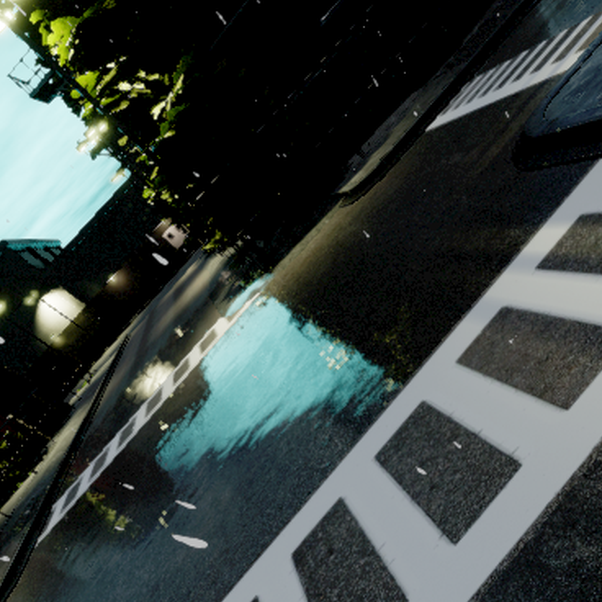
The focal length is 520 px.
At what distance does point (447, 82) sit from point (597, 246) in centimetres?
1309

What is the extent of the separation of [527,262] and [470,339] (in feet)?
3.86

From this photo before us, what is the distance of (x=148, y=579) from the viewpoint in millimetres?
8084

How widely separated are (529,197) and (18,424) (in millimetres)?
42291

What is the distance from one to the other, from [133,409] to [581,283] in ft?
63.7

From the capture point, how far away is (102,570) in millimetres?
10220

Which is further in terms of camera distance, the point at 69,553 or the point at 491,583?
the point at 69,553

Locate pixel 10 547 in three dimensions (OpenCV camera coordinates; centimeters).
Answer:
(-1008, 879, 1912)

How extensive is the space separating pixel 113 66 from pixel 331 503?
1645 centimetres

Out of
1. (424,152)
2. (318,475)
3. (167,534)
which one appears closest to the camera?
(318,475)

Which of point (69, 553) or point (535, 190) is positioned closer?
point (535, 190)

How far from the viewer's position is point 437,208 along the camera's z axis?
9.90 m

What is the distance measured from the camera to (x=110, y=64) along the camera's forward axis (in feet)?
60.2

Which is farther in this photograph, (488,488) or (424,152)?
(424,152)

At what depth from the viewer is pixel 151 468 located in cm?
1279

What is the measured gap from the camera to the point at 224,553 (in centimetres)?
668

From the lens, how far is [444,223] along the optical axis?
29.8ft

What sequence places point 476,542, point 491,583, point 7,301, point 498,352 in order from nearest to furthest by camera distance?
point 491,583 < point 476,542 < point 498,352 < point 7,301

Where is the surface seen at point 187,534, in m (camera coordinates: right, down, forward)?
(-1.77, 3.70, 8.16)

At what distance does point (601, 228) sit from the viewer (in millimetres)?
5279

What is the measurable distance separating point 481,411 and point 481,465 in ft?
2.15

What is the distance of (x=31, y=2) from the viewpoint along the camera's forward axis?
18.7 metres

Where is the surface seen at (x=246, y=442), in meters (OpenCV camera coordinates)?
(-0.92, 2.48, 9.01)
